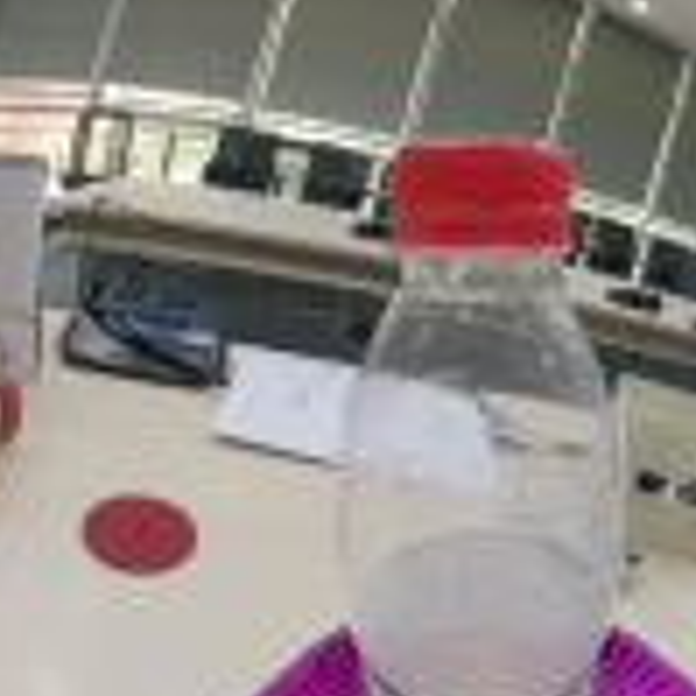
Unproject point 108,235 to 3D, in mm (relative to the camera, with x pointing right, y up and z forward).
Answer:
(-742, 341, 1752)

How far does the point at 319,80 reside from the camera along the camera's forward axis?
461.6cm

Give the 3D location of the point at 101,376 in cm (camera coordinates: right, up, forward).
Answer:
(-28.1, -2.7, 65.5)

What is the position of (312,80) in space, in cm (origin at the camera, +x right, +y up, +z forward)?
(-36.5, 212.4, 460.4)

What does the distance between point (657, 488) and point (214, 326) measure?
0.529 m

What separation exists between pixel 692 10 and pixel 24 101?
5.363 m

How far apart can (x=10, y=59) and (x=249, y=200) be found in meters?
3.514

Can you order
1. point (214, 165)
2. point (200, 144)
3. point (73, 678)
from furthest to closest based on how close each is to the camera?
point (200, 144)
point (214, 165)
point (73, 678)

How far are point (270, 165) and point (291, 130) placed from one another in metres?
0.557

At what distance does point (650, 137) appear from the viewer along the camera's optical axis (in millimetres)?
5162

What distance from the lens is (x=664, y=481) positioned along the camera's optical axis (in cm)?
50.1

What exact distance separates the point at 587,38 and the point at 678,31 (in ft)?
2.786

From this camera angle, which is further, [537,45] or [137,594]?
[537,45]

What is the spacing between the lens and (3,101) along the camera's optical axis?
411.1 cm

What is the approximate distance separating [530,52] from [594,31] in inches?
27.09

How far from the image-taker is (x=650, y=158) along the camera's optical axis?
206.29 inches

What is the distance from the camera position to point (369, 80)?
184.18 inches

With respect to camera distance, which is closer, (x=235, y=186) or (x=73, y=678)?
(x=73, y=678)

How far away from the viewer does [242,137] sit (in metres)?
4.267

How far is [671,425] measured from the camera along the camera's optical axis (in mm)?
600

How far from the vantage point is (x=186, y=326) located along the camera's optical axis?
2.383ft

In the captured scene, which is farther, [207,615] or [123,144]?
[123,144]

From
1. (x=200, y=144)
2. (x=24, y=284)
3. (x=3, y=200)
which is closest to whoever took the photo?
(x=3, y=200)
